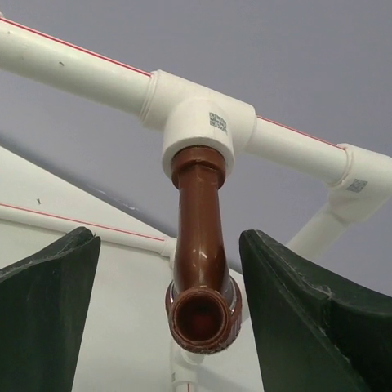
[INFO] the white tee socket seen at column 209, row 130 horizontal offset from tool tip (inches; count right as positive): +0.8
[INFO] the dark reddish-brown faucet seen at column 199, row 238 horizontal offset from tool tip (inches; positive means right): +0.5
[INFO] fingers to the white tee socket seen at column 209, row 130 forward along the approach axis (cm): 5.2
